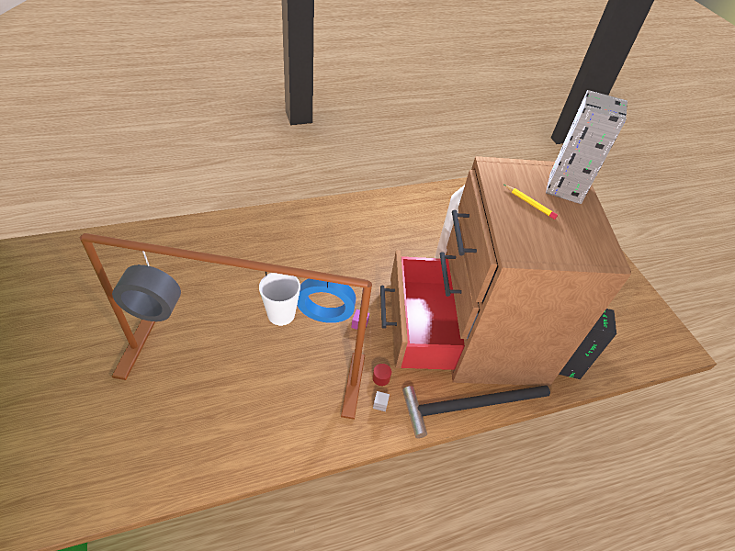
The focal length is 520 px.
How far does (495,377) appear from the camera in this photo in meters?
1.185

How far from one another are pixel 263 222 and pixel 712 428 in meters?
1.975

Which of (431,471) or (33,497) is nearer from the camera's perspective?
(33,497)

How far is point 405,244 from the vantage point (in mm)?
1476

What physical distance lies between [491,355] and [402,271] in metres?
0.299

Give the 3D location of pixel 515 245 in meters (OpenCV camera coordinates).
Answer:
(0.267, -0.054, 0.935)

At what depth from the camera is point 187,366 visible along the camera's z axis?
3.819ft

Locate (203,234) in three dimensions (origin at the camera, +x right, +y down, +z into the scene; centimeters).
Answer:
(-45.2, -11.3, 143.1)

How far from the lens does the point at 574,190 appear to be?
3.319ft

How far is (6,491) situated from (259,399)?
19.01 inches

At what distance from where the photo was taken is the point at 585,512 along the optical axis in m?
1.850

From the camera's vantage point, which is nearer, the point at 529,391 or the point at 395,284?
the point at 529,391

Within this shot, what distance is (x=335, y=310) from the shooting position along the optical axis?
0.995 m

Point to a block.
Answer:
(380,401)

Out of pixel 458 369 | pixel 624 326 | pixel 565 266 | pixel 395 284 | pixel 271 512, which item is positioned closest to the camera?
pixel 565 266

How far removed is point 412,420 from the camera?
1109 mm

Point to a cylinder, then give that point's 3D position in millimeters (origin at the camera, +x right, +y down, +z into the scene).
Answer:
[381, 375], at (32, 223, 1161)

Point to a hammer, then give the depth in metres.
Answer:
(463, 404), 1.138 metres

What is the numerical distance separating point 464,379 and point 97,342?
0.842 metres

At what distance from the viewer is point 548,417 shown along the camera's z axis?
6.829ft
